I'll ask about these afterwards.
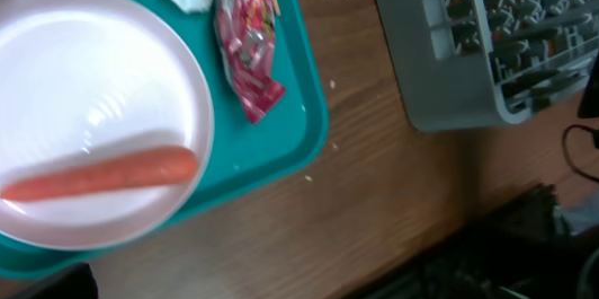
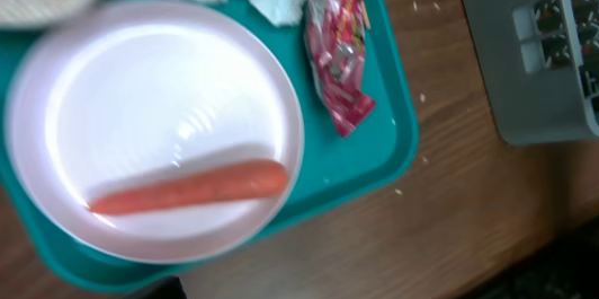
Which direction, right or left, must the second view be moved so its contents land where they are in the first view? Left
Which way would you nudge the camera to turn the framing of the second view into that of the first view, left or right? Right
